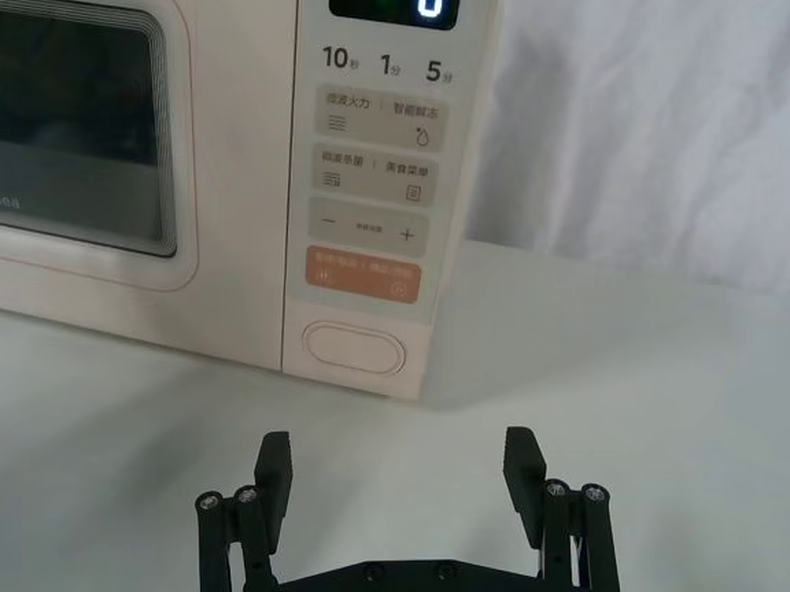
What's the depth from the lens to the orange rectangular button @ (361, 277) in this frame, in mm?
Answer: Depth: 276 mm.
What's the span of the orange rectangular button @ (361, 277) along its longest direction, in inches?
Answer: About 2 in, I think.
